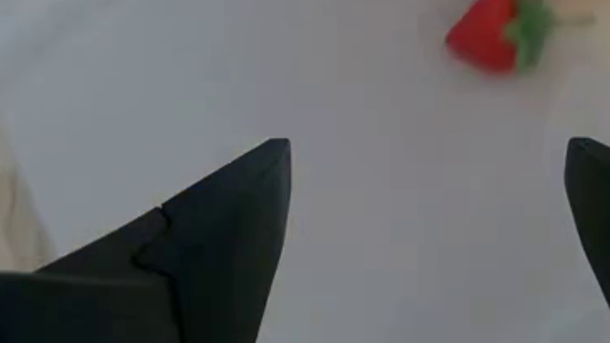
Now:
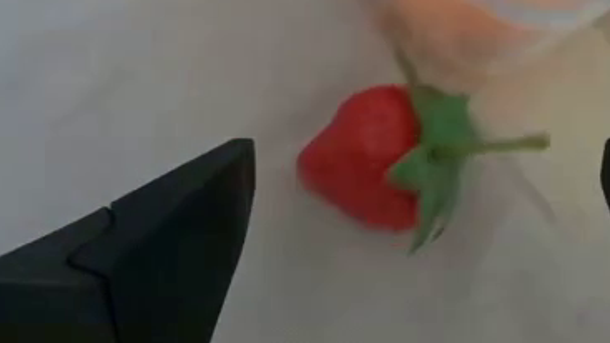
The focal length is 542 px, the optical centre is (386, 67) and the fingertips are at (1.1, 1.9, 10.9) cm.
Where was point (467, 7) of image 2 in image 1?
out of view
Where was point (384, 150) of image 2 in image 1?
[496, 26]
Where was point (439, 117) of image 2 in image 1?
[527, 8]
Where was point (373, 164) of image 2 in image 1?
[490, 34]
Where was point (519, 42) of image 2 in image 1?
out of view
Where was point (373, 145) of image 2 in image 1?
[489, 24]
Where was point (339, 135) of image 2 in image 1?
[470, 21]
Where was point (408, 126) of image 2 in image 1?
[510, 13]
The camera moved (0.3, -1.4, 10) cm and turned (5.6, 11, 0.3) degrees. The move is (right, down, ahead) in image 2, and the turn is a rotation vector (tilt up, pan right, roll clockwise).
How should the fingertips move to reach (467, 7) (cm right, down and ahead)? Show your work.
Same point in image 1: out of view, so can't triangulate
Estimated depth: about 11.7 cm
Right of the camera = (x - centre x) * depth / focal length = (467 - 386) * 11.7 / 542 = 1.7 cm
Down from the camera = (y - centre y) * depth / focal length = (7 - 67) * 11.7 / 542 = -1.3 cm
From the fingertips = (right, down, depth) - fingertips = (1.7, -1.3, 11.7) - (1.1, 1.9, 10.9) = (0.6, -3.2, 0.8) cm
Would closing now pinch that exact spot? no
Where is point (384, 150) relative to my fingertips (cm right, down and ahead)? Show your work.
Same point in image 1: (496, 26)
Lens distortion: small
Without the rotation = (496, 26) rotated by (-5.6, -11, -0.3) degrees = (390, 79)
Shift in y = 79 - 150 = -71 px
Pixels from centre = 79 - 67 = 12 px
Depth = (focal length * move down - pixels from centre * move ahead) / shift = (542 * (-1.4) - 12 * 10) / (-71) = (-758.8 - 120) / (-71) = -878.8 / (-71) = 12.4 cm
Right of the camera = (x - centre x) * depth / focal length = (384 - 386) * 12.4 / 542 = 0.0 cm
Down from the camera = (y - centre y) * depth / focal length = (150 - 67) * 12.4 / 542 = 1.9 cm
From the fingertips = (right, down, depth) - fingertips = (0.0, 1.9, 12.4) - (1.1, 1.9, 10.9) = (-1.1, 0.0, 1.5) cm
Would closing now pinch that exact spot? maybe
